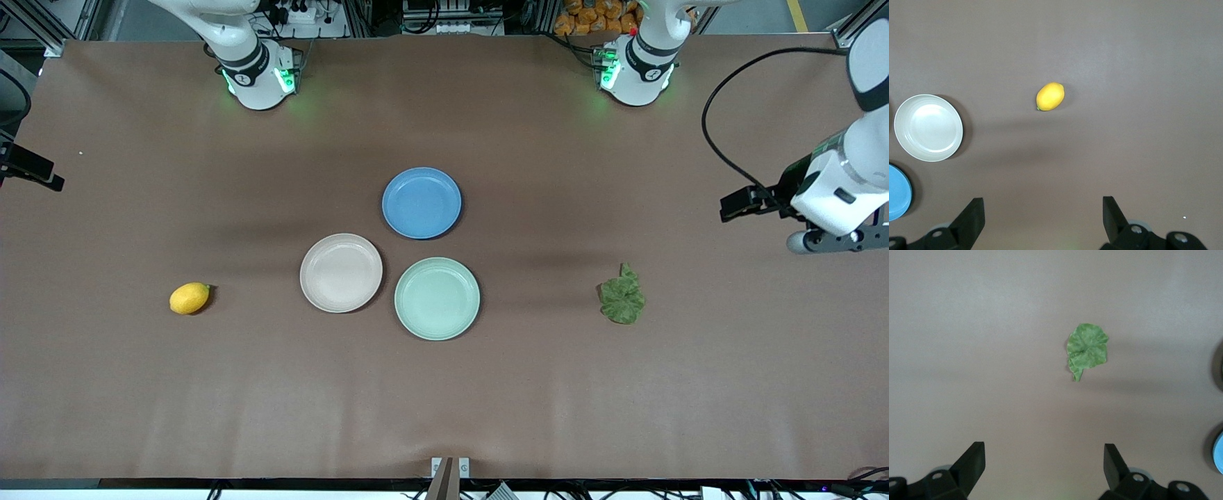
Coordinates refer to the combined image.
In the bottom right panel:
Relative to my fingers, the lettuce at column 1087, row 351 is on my right.
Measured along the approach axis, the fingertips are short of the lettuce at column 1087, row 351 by 35 centimeters.
